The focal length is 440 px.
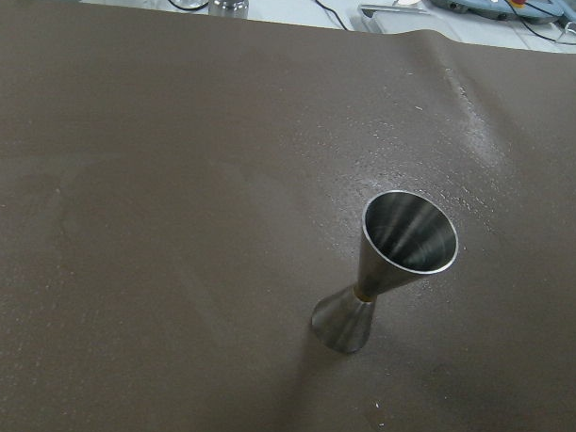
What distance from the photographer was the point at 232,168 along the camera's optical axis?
36.2cm

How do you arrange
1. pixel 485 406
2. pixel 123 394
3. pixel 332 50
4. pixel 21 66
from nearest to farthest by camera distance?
1. pixel 123 394
2. pixel 485 406
3. pixel 21 66
4. pixel 332 50

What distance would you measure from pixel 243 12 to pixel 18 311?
0.522m

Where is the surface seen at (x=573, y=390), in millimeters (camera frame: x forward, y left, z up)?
(305, -201, -123)

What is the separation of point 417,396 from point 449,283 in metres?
0.096

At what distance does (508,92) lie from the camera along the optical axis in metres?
0.525

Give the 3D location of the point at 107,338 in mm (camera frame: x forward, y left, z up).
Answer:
(261, 108, -73)

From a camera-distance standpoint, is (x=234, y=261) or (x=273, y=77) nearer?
(x=234, y=261)

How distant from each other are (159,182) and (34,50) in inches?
7.48

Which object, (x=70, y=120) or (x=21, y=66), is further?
(x=21, y=66)

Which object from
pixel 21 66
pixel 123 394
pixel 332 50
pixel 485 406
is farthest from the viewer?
pixel 332 50

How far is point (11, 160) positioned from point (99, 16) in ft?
0.676

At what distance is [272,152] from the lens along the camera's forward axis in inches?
15.03

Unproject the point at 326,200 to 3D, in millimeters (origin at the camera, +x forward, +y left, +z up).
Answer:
(362, -32, 12)

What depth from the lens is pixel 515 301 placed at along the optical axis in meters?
0.341

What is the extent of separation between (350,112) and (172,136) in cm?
17.8

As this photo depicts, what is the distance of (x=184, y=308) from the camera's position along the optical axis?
0.925 feet

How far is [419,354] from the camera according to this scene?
29.7 centimetres

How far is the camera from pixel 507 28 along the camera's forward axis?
86.4 cm

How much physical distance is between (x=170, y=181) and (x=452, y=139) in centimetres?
28.5

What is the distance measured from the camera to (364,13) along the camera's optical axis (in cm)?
74.2

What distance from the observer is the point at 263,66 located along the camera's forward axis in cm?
45.5

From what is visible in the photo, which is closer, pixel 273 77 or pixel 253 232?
pixel 253 232
